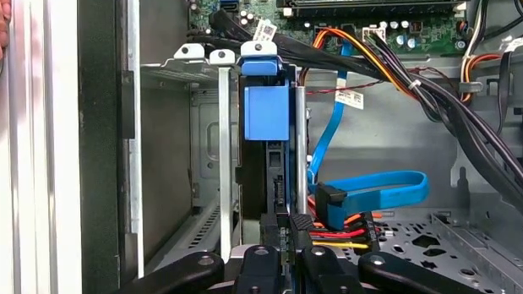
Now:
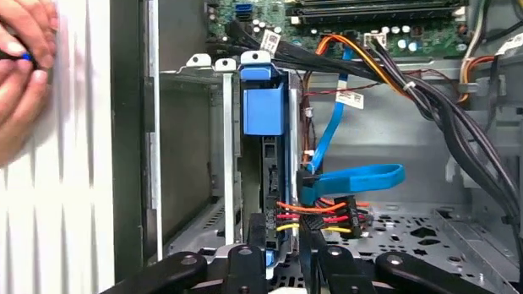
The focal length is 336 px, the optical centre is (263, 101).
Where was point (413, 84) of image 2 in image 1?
[419, 83]
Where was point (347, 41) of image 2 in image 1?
[347, 36]
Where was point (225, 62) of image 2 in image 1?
[221, 54]
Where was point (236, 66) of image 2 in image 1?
[235, 58]
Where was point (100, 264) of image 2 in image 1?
[61, 287]
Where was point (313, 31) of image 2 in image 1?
[307, 25]
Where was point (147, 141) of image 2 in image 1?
[125, 149]
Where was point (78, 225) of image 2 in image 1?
[35, 244]
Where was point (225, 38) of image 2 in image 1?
[208, 30]
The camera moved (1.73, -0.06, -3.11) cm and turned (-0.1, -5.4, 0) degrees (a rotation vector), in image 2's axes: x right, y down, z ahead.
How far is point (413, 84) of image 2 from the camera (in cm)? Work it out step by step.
In image 1: (419, 83)
Lens distortion: small
Without the rotation = (419, 83) rotated by (0.1, 5.4, 0) degrees = (459, 81)
Disparity in x = 459 - 413 = 46 px
Pixels from centre = 459 - 263 = 196 px
Depth = (focal length × move right - pixels from centre × move ahead) / disparity = (336 × 1.73 - 196 × (-3.11)) / 46 = (581.28 - (-609.56)) / 46 = 1190.84 / 46 = 25.9 cm
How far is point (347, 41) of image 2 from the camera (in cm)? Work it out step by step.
In image 1: (347, 36)
Lens distortion: small
Without the rotation = (347, 36) rotated by (0.1, 5.4, 0) degrees = (382, 34)
Disparity in x = 382 - 347 = 35 px
Pixels from centre = 382 - 263 = 119 px
Depth = (focal length × move right - pixels from centre × move ahead) / disparity = (336 × 1.73 - 119 × (-3.11)) / 35 = (581.28 - (-370.09)) / 35 = 951.37 / 35 = 27.2 cm
